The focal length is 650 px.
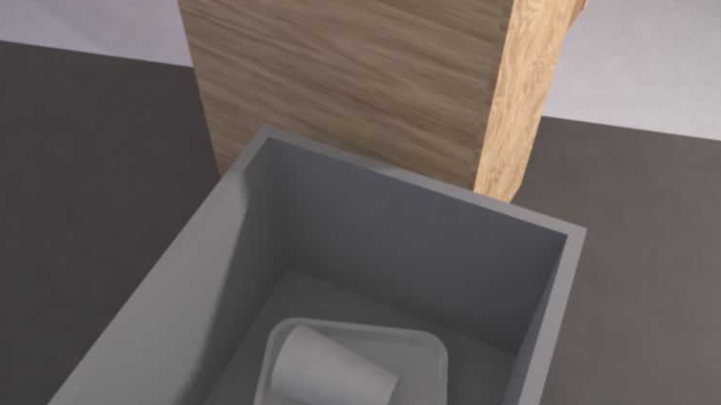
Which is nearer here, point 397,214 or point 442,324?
point 397,214

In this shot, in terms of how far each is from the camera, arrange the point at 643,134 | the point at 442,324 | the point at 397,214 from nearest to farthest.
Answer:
the point at 397,214, the point at 442,324, the point at 643,134

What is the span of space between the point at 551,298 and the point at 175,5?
2534 mm

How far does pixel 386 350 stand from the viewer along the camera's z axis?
69.2 cm

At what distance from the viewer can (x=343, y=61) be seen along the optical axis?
569 millimetres

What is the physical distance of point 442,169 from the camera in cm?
59.5

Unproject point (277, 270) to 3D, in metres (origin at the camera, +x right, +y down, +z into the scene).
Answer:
(-0.094, 0.077, 0.731)

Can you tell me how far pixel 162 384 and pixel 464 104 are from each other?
0.349 m

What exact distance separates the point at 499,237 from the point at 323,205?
0.176 metres

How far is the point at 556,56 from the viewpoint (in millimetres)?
672

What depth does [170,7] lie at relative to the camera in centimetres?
266.2

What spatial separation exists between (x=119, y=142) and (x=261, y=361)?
402 millimetres

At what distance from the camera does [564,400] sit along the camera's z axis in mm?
665

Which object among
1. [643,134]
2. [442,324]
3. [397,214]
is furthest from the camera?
[643,134]

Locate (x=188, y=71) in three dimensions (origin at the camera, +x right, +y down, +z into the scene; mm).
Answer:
(-266, -204, 992)

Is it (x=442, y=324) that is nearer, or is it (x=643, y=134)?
(x=442, y=324)

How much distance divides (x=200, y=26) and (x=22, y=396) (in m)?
0.424

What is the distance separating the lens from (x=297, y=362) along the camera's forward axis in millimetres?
612

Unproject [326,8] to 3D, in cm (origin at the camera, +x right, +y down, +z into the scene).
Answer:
(-2.9, -16.3, 53.6)

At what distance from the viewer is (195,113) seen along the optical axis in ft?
3.058

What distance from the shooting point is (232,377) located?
0.675m

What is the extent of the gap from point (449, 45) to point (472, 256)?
0.203 meters
